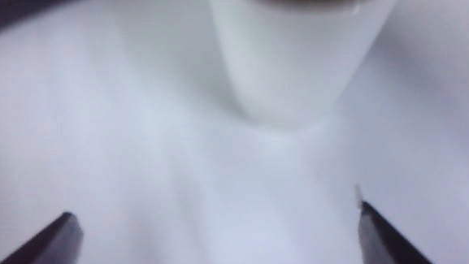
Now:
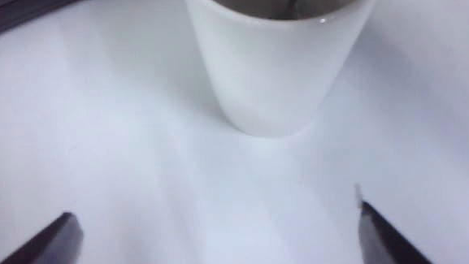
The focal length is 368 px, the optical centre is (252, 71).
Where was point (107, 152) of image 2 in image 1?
[122, 141]
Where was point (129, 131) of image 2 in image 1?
[144, 121]
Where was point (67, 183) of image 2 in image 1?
[83, 171]
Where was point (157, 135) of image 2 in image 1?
[171, 125]
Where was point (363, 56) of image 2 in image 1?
[382, 51]
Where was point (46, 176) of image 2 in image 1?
[62, 163]
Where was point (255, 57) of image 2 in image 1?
[275, 45]
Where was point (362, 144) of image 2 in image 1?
[379, 140]
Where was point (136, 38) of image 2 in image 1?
[153, 29]
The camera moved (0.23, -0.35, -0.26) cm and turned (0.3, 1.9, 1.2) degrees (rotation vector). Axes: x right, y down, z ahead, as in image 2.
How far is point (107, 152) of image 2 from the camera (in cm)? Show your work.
Same point in image 1: (122, 141)
Lens distortion: small
Without the rotation = (122, 141) rotated by (-0.3, -1.9, -1.2) degrees = (110, 147)
Parallax in y = 147 - 152 = -5 px, too small to triangulate
Depth ≈ 22.4 cm
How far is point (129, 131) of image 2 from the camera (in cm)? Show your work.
Same point in image 1: (144, 121)
Lens distortion: small
Without the rotation = (144, 121) rotated by (-0.3, -1.9, -1.2) degrees = (132, 126)
Parallax in y = 126 - 131 = -5 px, too small to triangulate
Depth ≈ 23.1 cm
